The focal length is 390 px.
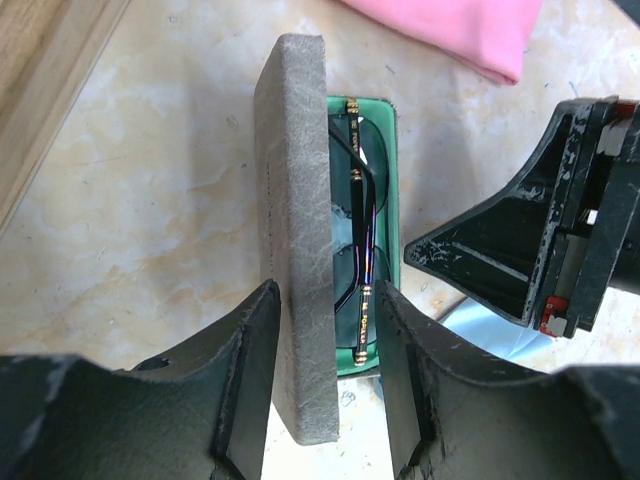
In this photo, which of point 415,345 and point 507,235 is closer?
point 415,345

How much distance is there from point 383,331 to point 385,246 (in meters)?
0.10

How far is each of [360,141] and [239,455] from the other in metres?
0.17

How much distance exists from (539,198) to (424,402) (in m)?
0.13

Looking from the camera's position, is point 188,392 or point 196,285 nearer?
point 188,392

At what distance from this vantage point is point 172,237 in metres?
0.21

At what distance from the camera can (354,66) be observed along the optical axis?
0.24 metres

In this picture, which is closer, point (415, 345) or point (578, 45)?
point (415, 345)

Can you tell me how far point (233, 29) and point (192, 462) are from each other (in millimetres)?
221

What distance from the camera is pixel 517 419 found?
45 millimetres

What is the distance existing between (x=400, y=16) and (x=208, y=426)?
242 mm

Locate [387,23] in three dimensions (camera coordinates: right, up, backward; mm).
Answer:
(37, 130, -232)

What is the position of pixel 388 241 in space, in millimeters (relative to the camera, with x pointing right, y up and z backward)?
(37, 0, -227)

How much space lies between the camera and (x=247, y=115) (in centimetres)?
22.0

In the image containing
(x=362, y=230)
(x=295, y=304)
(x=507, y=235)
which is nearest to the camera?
(x=295, y=304)

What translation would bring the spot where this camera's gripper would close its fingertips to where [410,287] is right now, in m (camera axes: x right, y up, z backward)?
(0.054, -0.011, -0.101)

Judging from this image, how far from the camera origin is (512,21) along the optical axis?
246 millimetres

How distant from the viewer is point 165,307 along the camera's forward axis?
0.21 meters

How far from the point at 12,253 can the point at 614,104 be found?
0.27 metres

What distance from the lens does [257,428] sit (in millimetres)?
107

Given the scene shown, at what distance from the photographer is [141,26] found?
0.671 feet

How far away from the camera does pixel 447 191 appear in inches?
10.12

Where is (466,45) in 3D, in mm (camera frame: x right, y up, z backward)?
(88, 121, -240)

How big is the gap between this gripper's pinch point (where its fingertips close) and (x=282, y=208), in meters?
0.04

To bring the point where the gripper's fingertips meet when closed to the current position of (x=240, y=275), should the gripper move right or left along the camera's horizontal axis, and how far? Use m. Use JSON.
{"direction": "left", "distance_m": 0.049}

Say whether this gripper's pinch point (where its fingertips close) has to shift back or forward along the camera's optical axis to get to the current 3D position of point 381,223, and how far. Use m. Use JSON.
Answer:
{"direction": "forward", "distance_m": 0.074}

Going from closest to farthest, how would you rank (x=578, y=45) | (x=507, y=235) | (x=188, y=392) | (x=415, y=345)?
(x=188, y=392) < (x=415, y=345) < (x=507, y=235) < (x=578, y=45)
